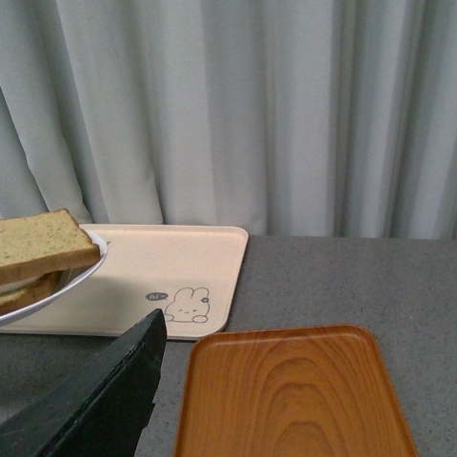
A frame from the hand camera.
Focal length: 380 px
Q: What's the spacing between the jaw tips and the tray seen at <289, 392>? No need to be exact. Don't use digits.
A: thirty-four centimetres
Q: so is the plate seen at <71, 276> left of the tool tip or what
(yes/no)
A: yes
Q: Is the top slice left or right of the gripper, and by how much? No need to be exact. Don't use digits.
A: twenty-six centimetres left
